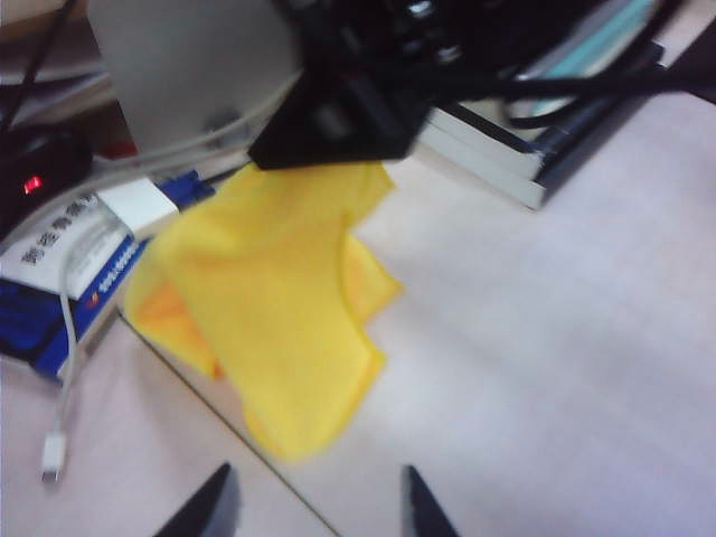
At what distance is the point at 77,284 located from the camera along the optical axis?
370mm

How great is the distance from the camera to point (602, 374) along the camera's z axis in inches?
14.90

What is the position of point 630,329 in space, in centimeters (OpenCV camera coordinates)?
(20.8, 4.7, 40.4)

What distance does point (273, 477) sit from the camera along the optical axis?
32.0 centimetres

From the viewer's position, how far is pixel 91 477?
31.3cm

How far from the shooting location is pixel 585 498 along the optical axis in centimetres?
32.3

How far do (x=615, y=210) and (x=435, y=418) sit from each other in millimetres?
282

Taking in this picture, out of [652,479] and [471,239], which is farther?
[471,239]

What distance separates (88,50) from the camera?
0.411 metres

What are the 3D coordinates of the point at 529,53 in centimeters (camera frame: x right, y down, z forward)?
(5.4, -7.2, 17.1)

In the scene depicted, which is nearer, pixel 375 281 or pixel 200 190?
pixel 375 281

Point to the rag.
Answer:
(280, 301)

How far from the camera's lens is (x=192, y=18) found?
40.3 centimetres

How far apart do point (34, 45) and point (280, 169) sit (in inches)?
11.24

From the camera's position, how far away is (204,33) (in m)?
0.418

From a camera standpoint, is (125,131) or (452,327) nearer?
(452,327)

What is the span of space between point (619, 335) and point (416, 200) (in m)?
0.205

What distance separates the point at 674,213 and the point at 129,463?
19.88 inches
